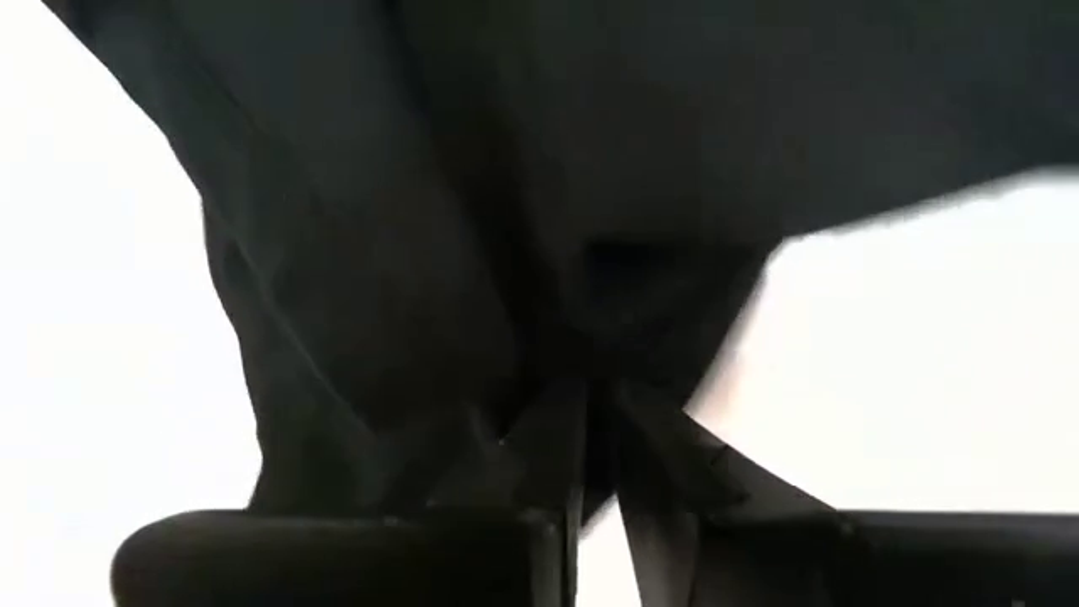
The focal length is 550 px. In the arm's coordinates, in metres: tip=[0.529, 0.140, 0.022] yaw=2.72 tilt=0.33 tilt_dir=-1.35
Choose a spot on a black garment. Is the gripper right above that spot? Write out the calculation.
Black garment: at (508, 177)
Where the gripper would land: (602, 377)
Offset right in the picture: about -0.023 m
Offset up in the picture: about 0.047 m
Picture right, in the arm's axes = (cos(yaw), sin(yaw)) = (cos(2.72), sin(2.72)) = (-0.912, 0.409)
Picture up, in the arm's axes = (-sin(yaw), cos(yaw)) = (-0.409, -0.912)
Move = offset right * picture right + offset up * picture up = -0.023 * (-0.912, 0.409) + 0.047 * (-0.409, -0.912) = (0.002, -0.052) m
New position = tip + move = (0.529, 0.140) + (0.002, -0.052) = (0.531, 0.088) m
Distance to move = sqrt(0.002^2 + (-0.052)^2) = 0.052 m
Lined up (within 0.02 m)? 0.052 >= 0.02, so no
